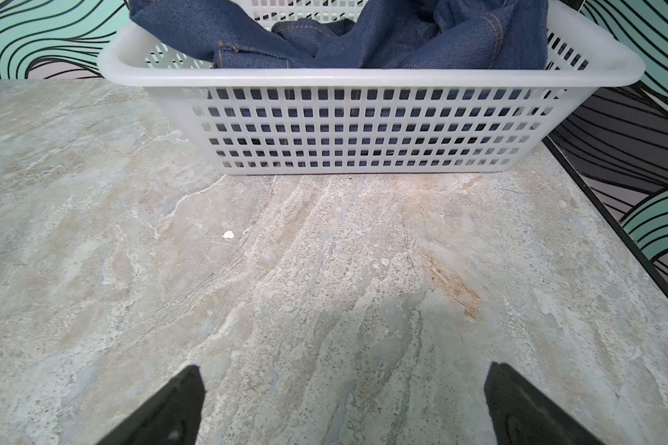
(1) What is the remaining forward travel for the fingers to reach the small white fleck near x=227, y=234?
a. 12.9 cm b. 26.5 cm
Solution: a
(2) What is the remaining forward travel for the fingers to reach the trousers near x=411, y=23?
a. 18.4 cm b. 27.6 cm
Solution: b
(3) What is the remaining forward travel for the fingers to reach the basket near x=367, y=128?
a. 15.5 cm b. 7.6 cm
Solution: a
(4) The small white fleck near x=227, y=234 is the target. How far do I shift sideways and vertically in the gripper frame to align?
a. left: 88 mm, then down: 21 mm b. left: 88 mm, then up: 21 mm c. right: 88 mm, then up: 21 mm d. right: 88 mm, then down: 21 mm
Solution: a
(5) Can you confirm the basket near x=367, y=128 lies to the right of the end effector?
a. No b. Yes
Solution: b
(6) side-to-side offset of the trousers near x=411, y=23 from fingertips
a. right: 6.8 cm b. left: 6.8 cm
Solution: a
